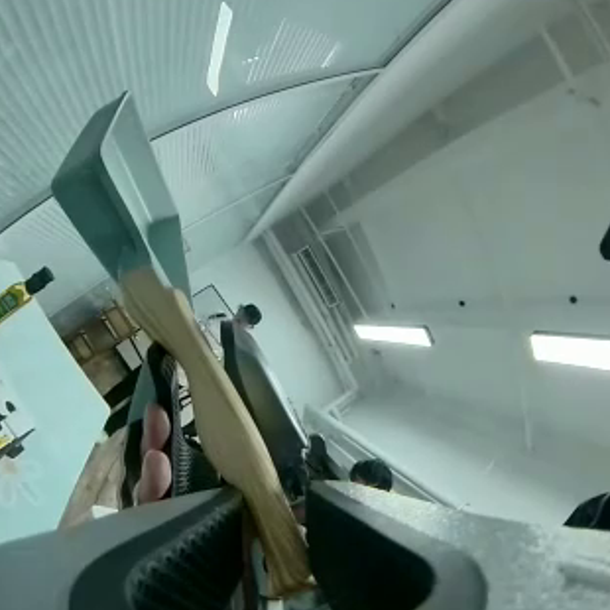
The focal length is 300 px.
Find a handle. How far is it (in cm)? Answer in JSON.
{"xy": [231, 441], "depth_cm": 9.5}
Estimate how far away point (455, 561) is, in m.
0.05
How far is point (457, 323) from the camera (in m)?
2.60
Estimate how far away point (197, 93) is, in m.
0.63
